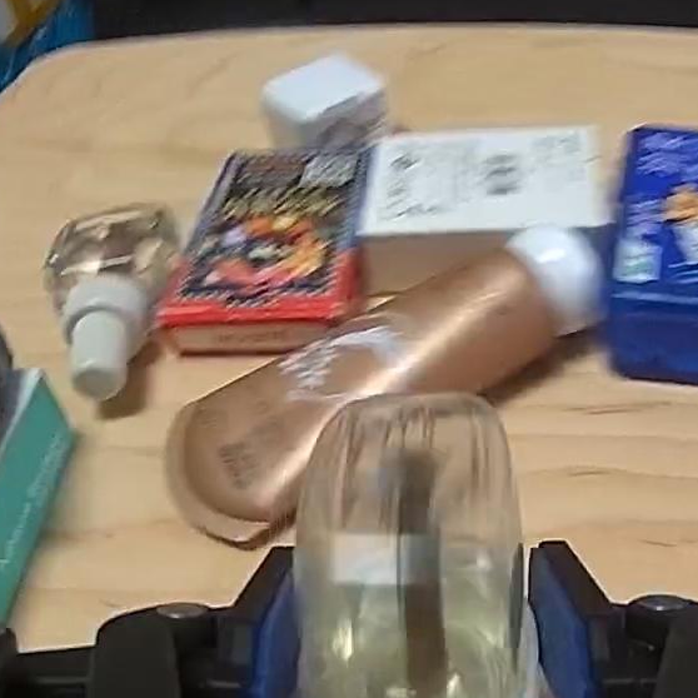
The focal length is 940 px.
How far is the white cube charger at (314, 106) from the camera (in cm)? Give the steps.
True span ≈ 4.7 cm
Opposite edges: (266, 117), (384, 92)
Apparent span = √((384 − 266)² + (117 − 92)²) = 121 px
Distance = focal length × true span / apparent span = 940 × 4.7 / 121 = 36.5 cm
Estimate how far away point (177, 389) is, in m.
0.284
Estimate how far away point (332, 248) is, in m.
0.294
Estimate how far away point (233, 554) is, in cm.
23.8
